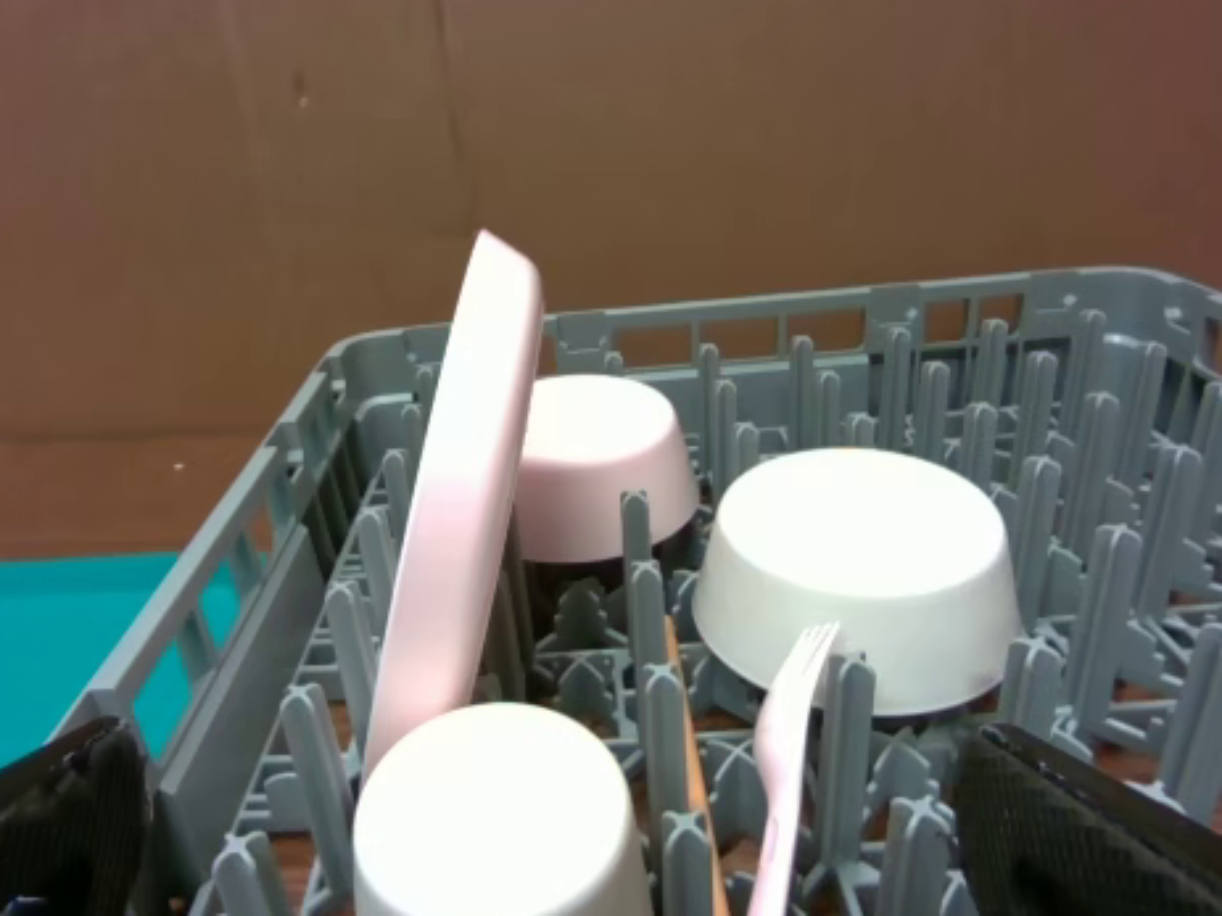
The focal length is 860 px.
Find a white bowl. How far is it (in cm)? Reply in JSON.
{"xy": [859, 539], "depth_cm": 28.5}
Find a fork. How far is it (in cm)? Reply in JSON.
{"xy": [782, 721], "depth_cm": 24.3}
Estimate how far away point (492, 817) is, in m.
0.17
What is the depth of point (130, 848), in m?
0.09
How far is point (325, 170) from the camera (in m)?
0.58
